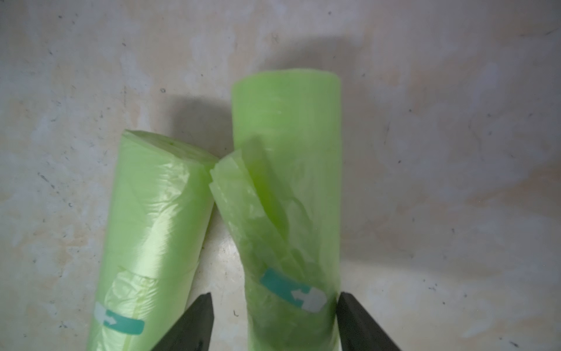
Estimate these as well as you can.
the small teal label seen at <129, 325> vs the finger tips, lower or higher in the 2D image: Lower.
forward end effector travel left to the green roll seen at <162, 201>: 0.6 in.
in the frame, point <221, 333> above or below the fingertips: Below.
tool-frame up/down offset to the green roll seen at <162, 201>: 1.6 in up.
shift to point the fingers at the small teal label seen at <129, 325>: 3.1 in left, then 0.9 in down.
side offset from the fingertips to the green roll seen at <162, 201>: 2.1 in left.
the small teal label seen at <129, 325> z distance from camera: 4.2 in.
